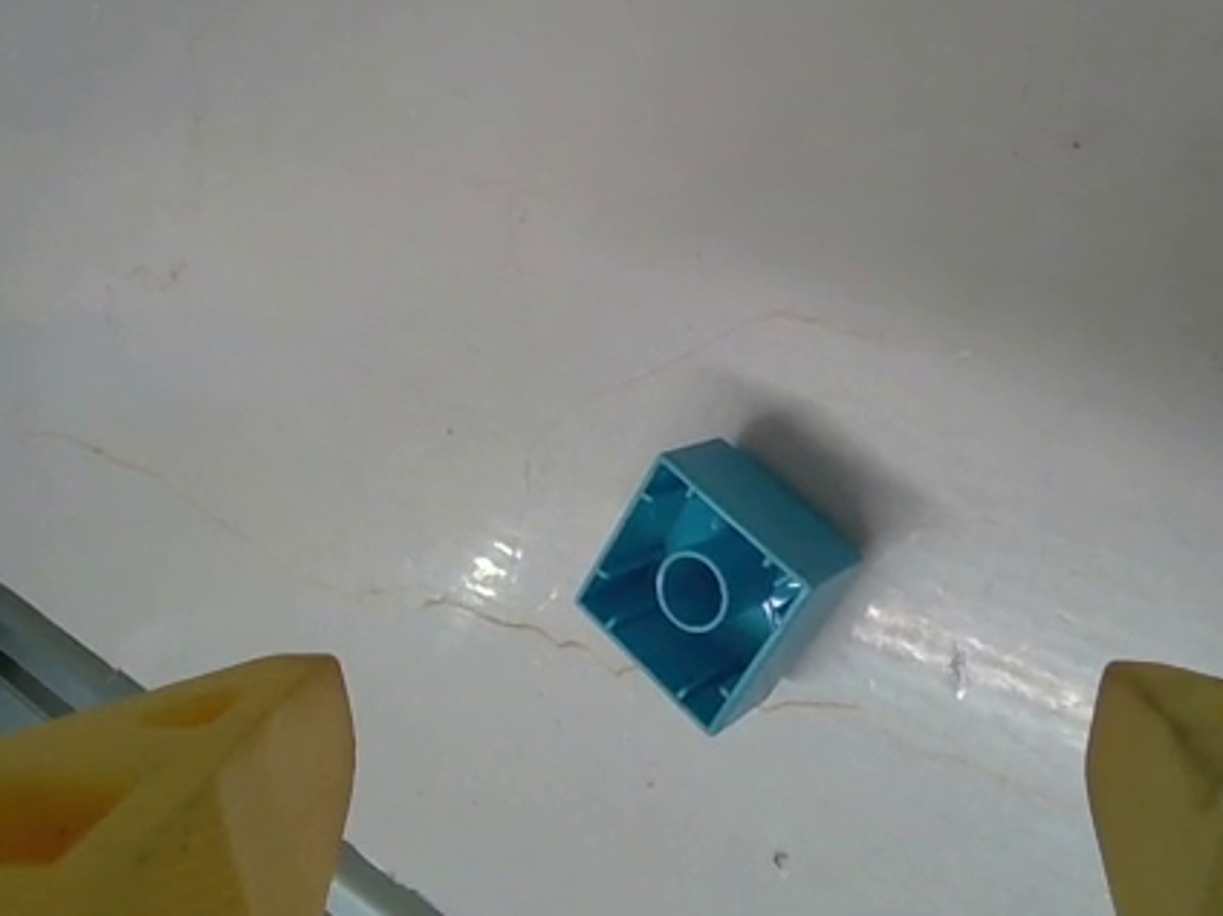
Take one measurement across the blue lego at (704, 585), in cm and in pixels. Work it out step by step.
Actual span ≈ 3.6 cm
Opposite edges: (639, 664), (785, 489)
Span in the image = √((785 - 639)² + (664 - 489)²) = 228 px
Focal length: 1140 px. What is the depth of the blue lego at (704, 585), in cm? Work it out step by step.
Distance from the camera = focal length · actual span / span in the image = 1140 · 3.6 / 228 = 18.0 cm
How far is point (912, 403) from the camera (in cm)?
17.8
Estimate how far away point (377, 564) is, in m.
0.242
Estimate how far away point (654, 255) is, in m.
0.202
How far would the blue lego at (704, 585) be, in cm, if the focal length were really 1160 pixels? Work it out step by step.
Distance from the camera = focal length · actual span / span in the image = 1160 · 3.6 / 228 = 18.3 cm
